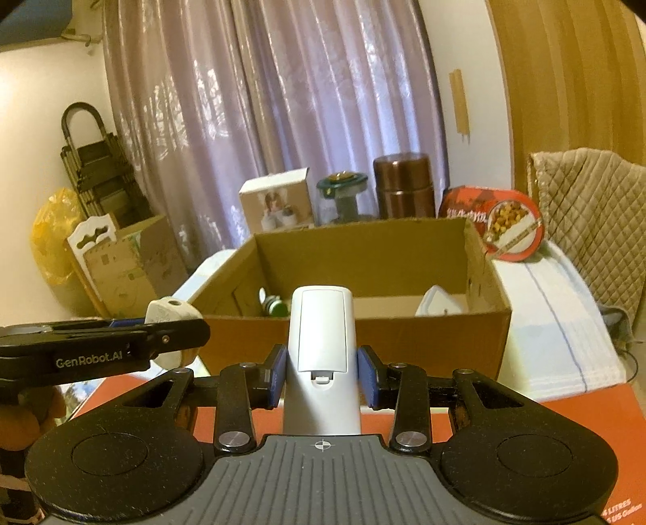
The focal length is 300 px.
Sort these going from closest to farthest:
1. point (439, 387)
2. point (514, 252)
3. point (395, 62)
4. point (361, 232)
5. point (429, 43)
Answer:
point (439, 387) < point (361, 232) < point (514, 252) < point (429, 43) < point (395, 62)

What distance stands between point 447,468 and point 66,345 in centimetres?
13.7

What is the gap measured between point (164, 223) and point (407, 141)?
1.166m

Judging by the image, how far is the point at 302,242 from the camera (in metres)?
0.458

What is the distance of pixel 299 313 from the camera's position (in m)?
0.153

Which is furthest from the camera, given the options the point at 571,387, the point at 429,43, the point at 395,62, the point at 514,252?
the point at 395,62

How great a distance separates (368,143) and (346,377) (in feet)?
4.483

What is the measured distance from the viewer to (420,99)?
114.1cm

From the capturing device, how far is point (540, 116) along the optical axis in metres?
0.435

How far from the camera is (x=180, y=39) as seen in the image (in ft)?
3.711

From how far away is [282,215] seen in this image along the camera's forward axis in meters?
0.561

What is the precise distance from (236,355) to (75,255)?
1.323m

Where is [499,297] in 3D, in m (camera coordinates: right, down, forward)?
(0.152, 0.015, 0.227)

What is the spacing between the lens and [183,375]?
85 millimetres

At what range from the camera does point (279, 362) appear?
0.119m

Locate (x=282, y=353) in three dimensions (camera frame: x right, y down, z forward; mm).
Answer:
(-18, 32, 130)

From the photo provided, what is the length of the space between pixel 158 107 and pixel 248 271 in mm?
1582

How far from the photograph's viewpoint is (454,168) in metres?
1.118

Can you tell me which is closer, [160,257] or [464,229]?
[464,229]

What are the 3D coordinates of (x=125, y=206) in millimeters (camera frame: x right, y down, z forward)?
(-1266, -470, 1614)

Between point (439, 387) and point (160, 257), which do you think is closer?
point (439, 387)

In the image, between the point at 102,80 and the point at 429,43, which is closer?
the point at 429,43

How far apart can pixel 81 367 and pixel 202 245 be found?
1.848 metres
